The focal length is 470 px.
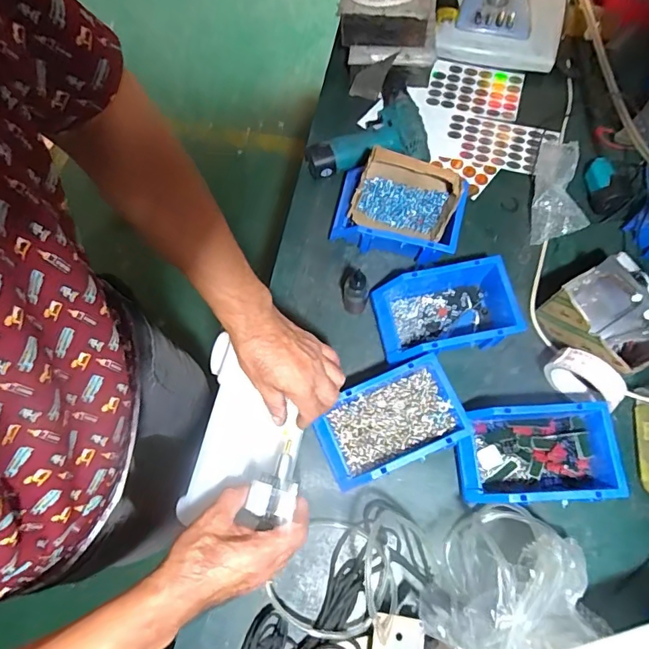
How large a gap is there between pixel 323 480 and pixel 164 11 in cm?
220.4

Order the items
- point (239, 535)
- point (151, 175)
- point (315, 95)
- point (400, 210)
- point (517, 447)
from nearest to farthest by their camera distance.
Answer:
point (151, 175) → point (239, 535) → point (517, 447) → point (400, 210) → point (315, 95)

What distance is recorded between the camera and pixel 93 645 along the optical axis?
1.152 ft

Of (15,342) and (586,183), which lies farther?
(586,183)

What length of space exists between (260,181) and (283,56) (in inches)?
27.43

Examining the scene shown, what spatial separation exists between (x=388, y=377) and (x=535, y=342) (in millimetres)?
245

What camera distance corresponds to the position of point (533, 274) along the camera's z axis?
741mm

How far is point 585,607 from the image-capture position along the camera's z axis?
1.884ft

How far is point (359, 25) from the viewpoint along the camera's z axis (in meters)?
0.807

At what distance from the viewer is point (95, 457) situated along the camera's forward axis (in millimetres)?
370

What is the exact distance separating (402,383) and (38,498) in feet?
1.438

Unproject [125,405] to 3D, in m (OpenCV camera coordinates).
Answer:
(-0.164, 0.067, 0.390)

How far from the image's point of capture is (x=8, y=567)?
31.6cm

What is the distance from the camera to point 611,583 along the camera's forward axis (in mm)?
598

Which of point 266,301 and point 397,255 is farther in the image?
point 397,255

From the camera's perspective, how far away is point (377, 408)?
63.6 centimetres

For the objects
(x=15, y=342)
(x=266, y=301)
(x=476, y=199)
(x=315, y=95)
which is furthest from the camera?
(x=315, y=95)

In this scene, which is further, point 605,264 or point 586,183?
point 586,183

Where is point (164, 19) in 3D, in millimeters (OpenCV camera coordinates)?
(-685, -1309, 2036)

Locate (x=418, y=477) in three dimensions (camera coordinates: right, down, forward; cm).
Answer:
(12.9, 21.0, 65.3)

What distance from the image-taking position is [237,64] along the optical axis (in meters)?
1.964

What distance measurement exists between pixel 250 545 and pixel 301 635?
0.250m

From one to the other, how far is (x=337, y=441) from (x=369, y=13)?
692mm
